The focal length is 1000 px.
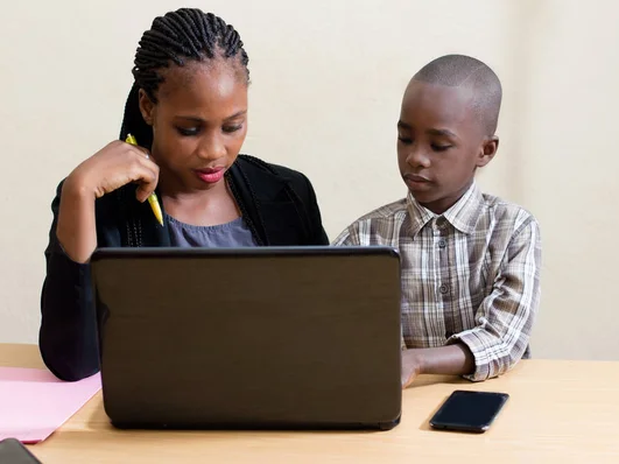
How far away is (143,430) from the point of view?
121cm

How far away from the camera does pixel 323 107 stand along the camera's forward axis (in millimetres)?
2602

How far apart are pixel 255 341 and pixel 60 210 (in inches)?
17.4

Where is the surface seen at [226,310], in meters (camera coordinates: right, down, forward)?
(-0.09, 0.09, 1.12)

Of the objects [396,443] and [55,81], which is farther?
[55,81]

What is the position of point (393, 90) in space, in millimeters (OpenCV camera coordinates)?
(217, -366, 2578)

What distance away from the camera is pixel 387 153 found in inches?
103

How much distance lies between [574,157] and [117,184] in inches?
58.1

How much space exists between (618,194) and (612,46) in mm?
376

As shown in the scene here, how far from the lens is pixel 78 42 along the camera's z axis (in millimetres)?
2655

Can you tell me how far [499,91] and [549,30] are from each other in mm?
867

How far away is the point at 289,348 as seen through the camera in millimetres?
1132

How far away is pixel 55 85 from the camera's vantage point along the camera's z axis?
2687 mm

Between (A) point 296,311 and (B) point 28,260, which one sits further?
(B) point 28,260

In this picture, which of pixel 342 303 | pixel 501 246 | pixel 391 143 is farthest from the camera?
pixel 391 143

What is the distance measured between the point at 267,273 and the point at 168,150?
46cm

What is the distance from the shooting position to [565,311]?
8.76 ft

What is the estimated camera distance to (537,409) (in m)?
1.27

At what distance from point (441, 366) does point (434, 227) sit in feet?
1.11

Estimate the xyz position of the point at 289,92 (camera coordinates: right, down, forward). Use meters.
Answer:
(-0.05, -0.36, 2.61)

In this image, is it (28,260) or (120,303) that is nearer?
(120,303)

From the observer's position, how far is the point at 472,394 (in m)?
1.31

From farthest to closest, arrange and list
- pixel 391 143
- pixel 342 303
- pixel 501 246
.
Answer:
1. pixel 391 143
2. pixel 501 246
3. pixel 342 303
